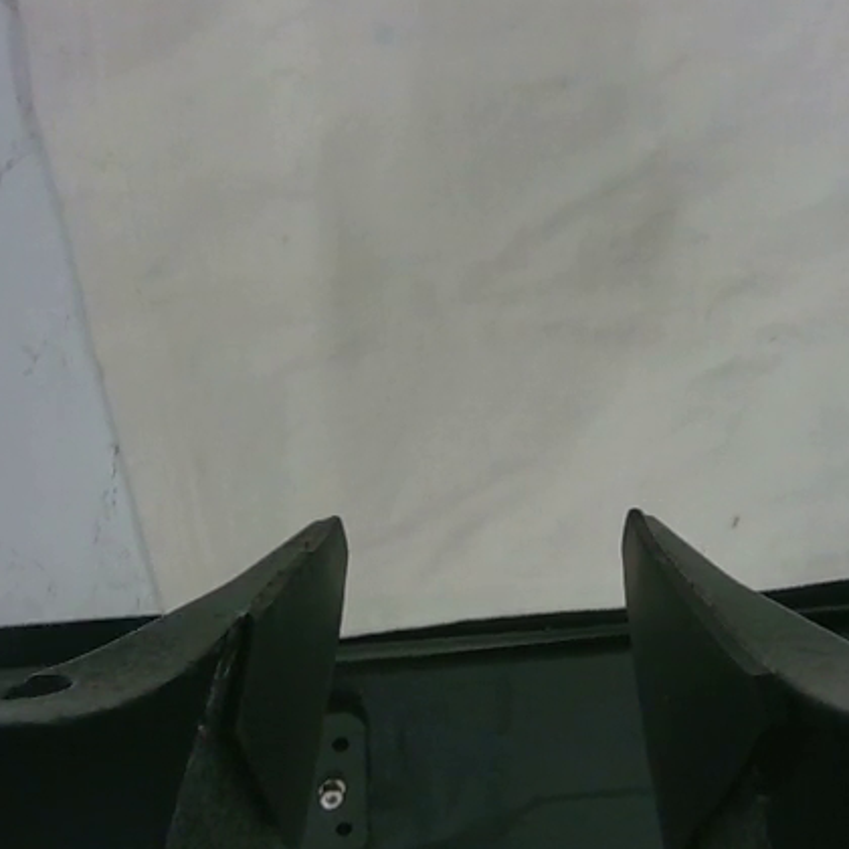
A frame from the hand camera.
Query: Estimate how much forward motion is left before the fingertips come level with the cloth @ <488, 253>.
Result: approximately 141 millimetres
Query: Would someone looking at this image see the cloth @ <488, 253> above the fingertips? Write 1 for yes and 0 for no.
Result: 1
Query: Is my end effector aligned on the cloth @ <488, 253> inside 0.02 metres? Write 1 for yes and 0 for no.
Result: 0
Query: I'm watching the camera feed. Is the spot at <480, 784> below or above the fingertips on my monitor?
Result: below
